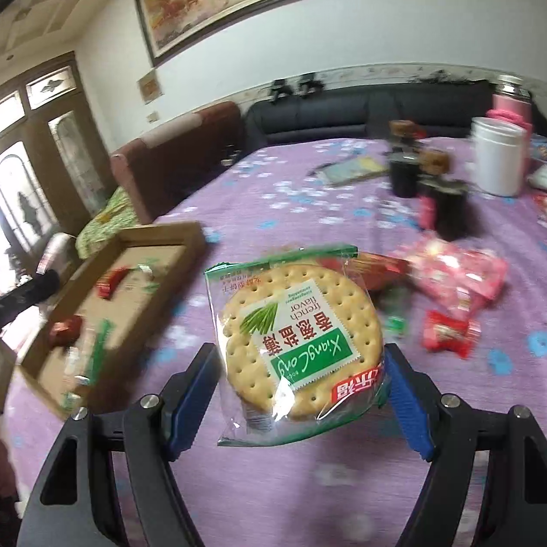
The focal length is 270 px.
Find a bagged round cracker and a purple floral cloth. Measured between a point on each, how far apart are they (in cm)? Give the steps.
Bagged round cracker: at (300, 343), depth ≈ 10.9 cm
Purple floral cloth: at (356, 489), depth ≈ 11.8 cm
Gap across the image ≈ 10.5 cm
Depth gap = 11.8 - 10.9 = 0.9 cm
Distance = √(gap across the image² + depth gap²) = √(10.5² + 0.9²) = 10.5 cm
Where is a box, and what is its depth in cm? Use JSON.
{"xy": [180, 255], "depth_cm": 29.9}
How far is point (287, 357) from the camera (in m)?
0.10
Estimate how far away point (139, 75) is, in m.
1.63
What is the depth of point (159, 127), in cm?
118.2
